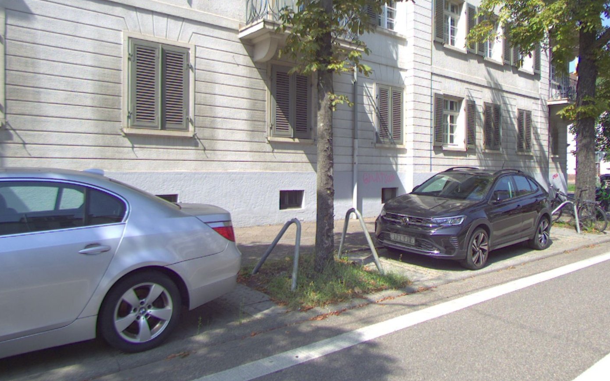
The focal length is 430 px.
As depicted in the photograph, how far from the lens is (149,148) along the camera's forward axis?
28.6 ft

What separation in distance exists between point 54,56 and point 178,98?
227 centimetres

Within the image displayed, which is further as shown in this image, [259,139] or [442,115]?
[442,115]

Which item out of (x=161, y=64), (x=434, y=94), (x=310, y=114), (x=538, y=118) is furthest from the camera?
(x=538, y=118)

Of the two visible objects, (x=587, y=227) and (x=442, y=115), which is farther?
(x=442, y=115)

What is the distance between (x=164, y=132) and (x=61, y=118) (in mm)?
1814

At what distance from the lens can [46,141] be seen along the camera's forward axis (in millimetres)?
7648

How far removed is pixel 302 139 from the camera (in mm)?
10919

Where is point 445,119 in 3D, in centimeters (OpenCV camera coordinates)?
(464, -226, 1414)

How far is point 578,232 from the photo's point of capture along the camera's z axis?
10247mm

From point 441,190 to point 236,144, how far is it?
15.4ft

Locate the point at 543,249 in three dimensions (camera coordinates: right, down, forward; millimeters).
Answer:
(4541, 1080, 8203)

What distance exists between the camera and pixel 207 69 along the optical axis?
938 centimetres

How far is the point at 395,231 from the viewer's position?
7.02 metres

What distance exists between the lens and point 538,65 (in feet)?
59.2

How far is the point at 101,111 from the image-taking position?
320 inches

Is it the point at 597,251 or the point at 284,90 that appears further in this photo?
the point at 284,90

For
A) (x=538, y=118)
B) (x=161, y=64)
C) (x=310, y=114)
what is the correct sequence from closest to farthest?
(x=161, y=64) < (x=310, y=114) < (x=538, y=118)

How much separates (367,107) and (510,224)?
6104 mm

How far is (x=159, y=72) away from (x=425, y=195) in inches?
224

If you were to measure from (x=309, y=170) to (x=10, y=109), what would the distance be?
640cm

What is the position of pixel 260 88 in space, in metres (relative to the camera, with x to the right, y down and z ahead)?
(-1.05, -2.33, 10.18)

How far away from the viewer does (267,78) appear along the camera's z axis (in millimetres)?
10277
